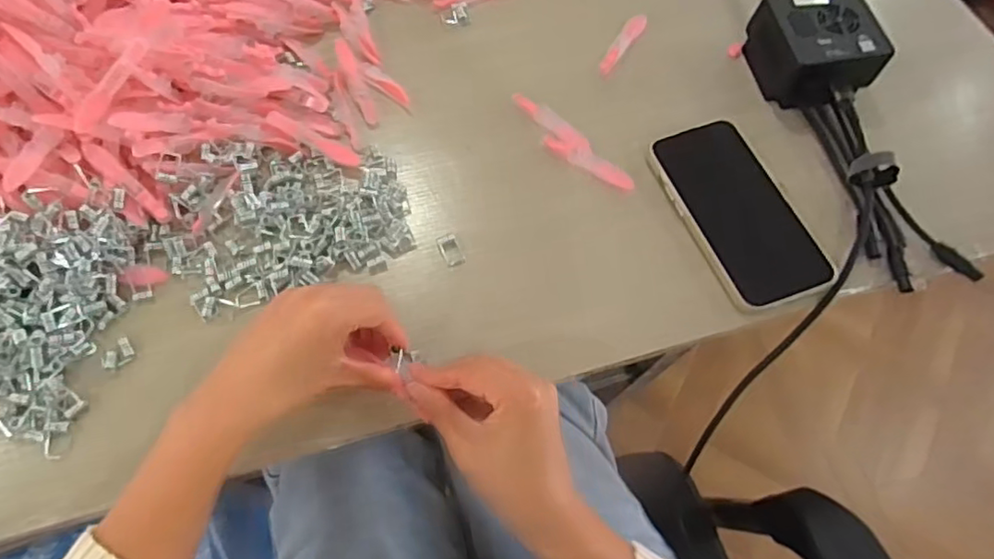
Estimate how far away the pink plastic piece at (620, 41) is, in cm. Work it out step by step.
Edges: (644, 15), (600, 73)
True size across the view ≈ 6.2 cm
Size in the image = √((644 − 600)² + (73 − 15)²) = 73 px
Focal length ≈ 580 px
Distance = focal length × true size / size in the image = 580 × 6.2 / 73 = 49.3 cm
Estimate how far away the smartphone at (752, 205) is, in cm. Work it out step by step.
Edges: (677, 133), (794, 299)
True size across the view ≈ 14.4 cm
Size in the image = √((794 − 677)² + (299 − 133)²) = 203 px
Distance = focal length × true size / size in the image = 580 × 14.4 / 203 = 41.1 cm
